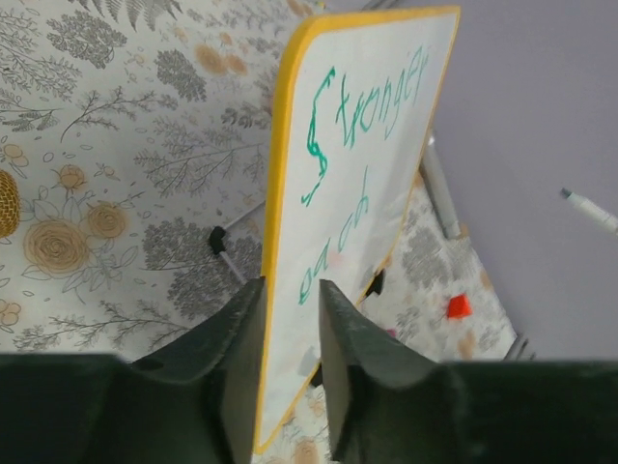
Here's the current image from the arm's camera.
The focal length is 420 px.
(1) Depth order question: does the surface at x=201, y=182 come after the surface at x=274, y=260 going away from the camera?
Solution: yep
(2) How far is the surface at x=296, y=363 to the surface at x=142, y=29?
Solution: approximately 35.3 cm
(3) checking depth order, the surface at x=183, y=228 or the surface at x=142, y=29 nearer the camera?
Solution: the surface at x=183, y=228
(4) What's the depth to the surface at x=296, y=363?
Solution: approximately 29.7 cm
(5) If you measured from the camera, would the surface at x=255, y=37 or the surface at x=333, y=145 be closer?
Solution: the surface at x=333, y=145
